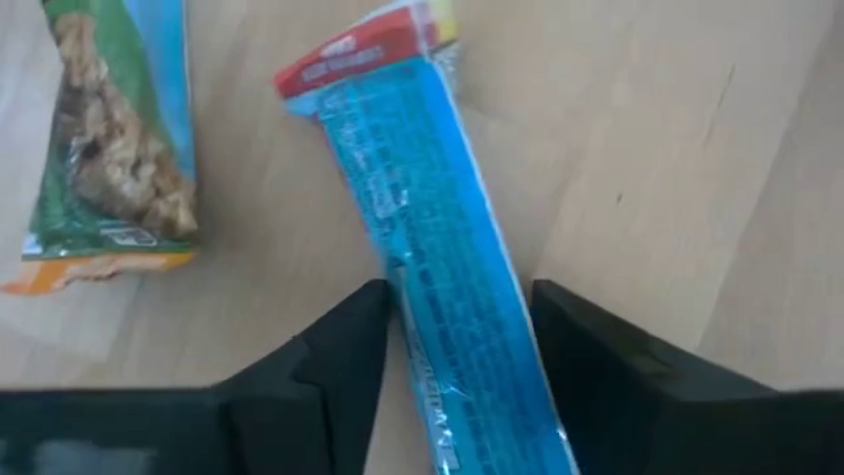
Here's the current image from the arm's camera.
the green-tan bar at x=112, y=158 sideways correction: 2.9 inches left
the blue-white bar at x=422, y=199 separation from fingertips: 1.5 inches
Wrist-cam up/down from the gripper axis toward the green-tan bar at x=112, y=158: Up
